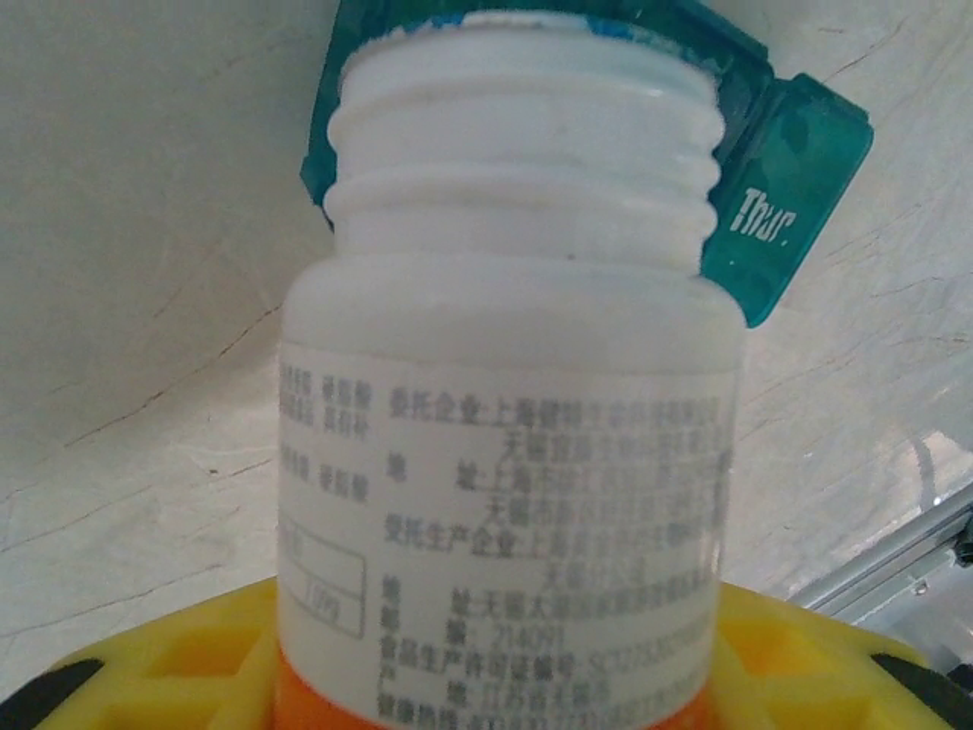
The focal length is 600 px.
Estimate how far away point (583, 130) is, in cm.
5.4
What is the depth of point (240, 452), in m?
0.109
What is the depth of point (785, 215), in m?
0.098
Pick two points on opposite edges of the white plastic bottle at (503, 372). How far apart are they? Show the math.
Real size ≈ 4.8 cm
Edge pixels: (281, 370), (736, 376)
Size in the image = √((736 - 281)² + (376 - 370)²) = 455 px
